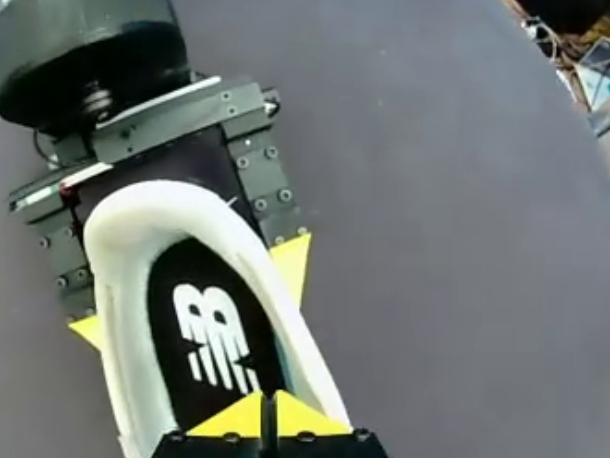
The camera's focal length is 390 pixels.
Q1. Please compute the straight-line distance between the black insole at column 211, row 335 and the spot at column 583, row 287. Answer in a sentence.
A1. They're about 27.6 cm apart.

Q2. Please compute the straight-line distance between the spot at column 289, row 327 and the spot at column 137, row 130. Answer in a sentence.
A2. They're about 10.1 cm apart.

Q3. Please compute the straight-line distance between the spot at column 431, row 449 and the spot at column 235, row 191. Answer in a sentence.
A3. They're about 19.9 cm apart.

